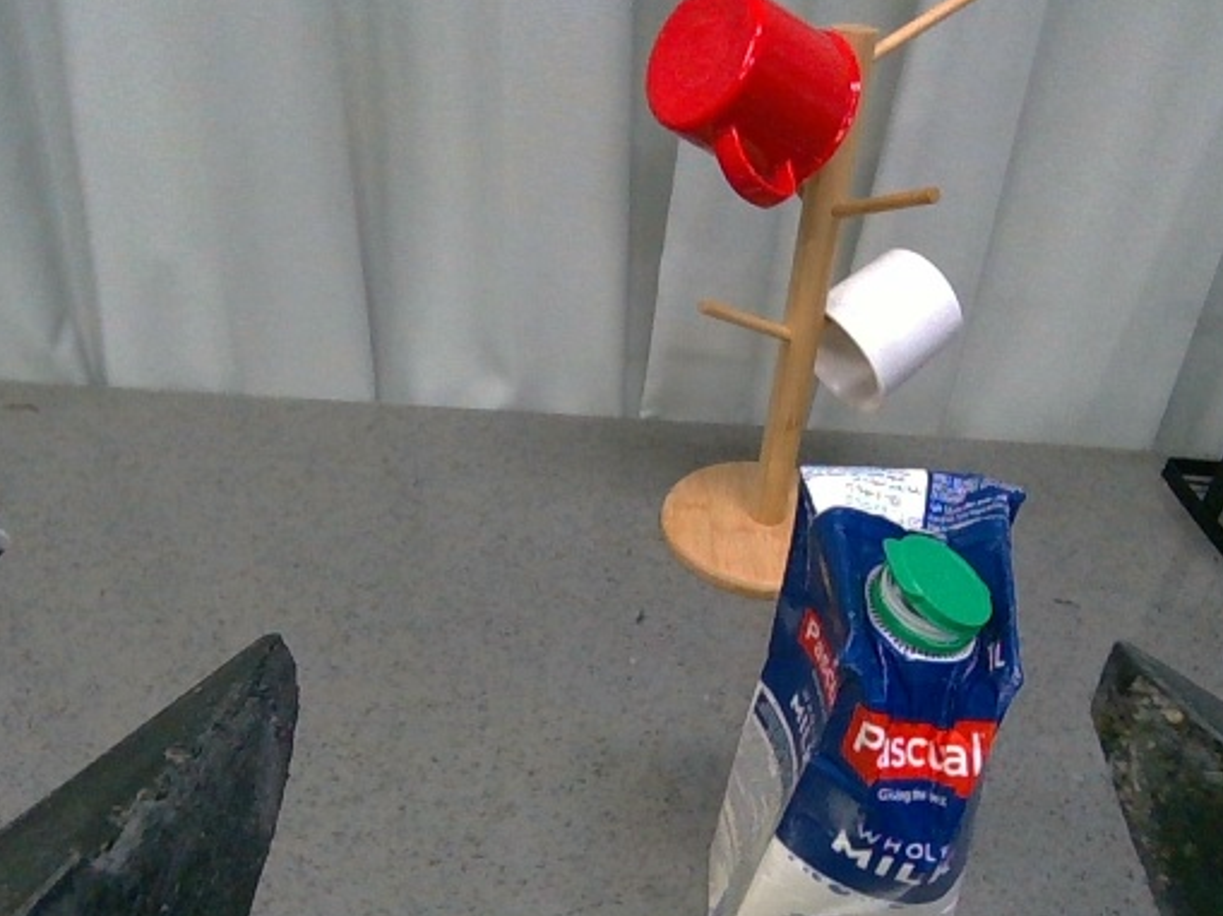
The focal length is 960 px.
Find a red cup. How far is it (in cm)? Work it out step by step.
Position in the image: (750, 56)
Edge pixels: (672, 9), (833, 155)
Size in pixels = √((833 - 672)² + (155 - 9)²) = 217 px
Real size ≈ 9.3 cm
Distance from the camera = focal length × real size / size in pixels = 960 × 9.3 / 217 = 41.1 cm
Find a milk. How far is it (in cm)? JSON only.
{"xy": [870, 830], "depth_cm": 25.4}
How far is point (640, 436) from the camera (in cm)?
68.5
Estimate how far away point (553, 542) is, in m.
0.576
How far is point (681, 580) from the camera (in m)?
0.552
